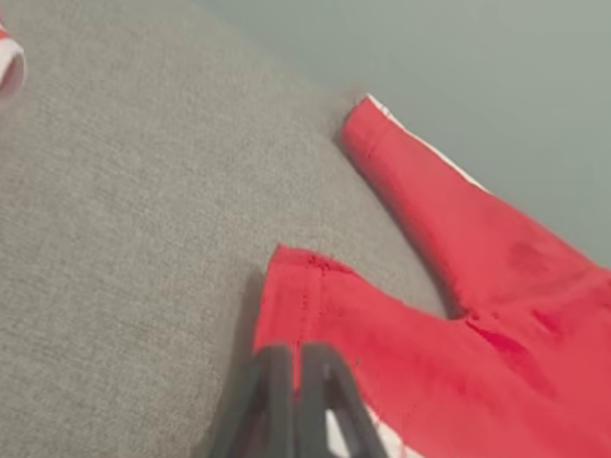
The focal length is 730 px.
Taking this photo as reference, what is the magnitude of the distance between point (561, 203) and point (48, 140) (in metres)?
0.68

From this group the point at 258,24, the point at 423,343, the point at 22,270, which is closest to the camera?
the point at 22,270

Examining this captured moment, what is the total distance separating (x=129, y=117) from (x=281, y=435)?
7.51 inches

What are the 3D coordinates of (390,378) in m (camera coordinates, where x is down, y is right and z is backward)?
(0.044, 0.025, -0.214)

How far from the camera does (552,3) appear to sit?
66.1cm

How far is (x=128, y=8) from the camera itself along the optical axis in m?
0.32

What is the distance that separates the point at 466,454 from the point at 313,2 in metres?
0.52

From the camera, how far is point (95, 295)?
19.1 cm

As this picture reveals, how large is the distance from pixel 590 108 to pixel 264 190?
0.55 m

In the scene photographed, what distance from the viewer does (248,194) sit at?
0.27m

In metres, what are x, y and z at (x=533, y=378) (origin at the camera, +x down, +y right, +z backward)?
(0.056, 0.084, -0.270)

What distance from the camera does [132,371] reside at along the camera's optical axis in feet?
0.60

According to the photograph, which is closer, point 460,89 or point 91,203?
point 91,203

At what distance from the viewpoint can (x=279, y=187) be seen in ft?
0.93

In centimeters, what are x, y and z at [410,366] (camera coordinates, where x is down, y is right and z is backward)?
(4.2, 3.1, -22.1)

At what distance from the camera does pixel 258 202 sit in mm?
267

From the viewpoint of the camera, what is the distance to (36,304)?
178 mm

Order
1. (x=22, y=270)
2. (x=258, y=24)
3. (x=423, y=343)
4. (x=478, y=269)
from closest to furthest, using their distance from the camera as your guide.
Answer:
(x=22, y=270) → (x=423, y=343) → (x=478, y=269) → (x=258, y=24)

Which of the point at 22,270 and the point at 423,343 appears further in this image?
the point at 423,343

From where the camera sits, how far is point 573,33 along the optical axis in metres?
0.68

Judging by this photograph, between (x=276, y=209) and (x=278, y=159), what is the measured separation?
0.119ft

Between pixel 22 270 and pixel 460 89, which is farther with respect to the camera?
pixel 460 89

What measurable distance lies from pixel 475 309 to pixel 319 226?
0.07 metres
